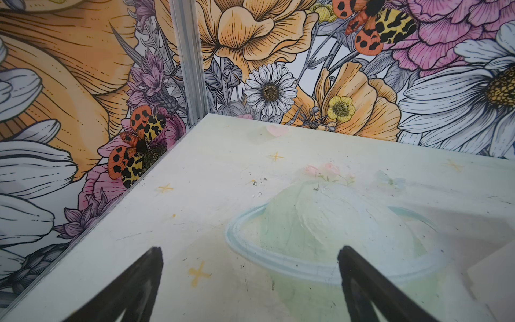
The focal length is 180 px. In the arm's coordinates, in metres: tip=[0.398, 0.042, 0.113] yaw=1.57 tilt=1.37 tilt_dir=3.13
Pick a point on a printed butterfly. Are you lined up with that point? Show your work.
Printed butterfly: pixel (147, 124)
Going straight down, the gripper lands at: (249, 317)
Error right in the picture ≈ -0.197 m
Error up in the picture ≈ 0.266 m
Picture right, in the arm's axes = (cos(yaw), sin(yaw)) = (cos(1.57), sin(1.57)) = (0.001, 1.000)
Picture up, in the arm's axes = (-sin(yaw), cos(yaw)) = (-1.000, 0.001)
Move = error right × picture right + error up × picture up = -0.197 × (0.001, 1.000) + 0.266 × (-1.000, 0.001) = (-0.266, -0.197) m
Target = tip + move = (0.398, 0.042) + (-0.266, -0.197) = (0.132, -0.155) m
Distance to move = √((-0.266)² + (-0.197)²) = 0.331 m
Lined up (within 0.02 m)? 0.331 ≥ 0.02, so no
